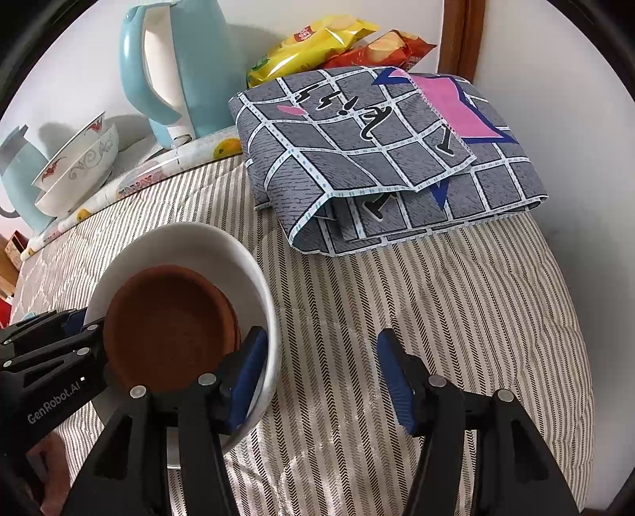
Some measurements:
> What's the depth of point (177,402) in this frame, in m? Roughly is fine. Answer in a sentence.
Seen from the camera, point (177,402) lies at a depth of 0.06 metres.
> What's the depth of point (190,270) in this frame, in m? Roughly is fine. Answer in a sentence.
Seen from the camera, point (190,270) lies at a depth of 0.11 metres.
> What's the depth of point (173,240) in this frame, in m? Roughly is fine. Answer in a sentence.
Seen from the camera, point (173,240) lies at a depth of 0.12 metres.
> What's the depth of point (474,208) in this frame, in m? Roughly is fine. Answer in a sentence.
Seen from the camera, point (474,208) lies at a depth of 0.17 metres.
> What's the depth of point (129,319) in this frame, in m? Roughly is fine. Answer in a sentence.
Seen from the camera, point (129,319) lies at a depth of 0.10 metres.
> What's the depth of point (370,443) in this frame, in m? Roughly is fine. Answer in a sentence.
Seen from the camera, point (370,443) lies at a depth of 0.11 metres.
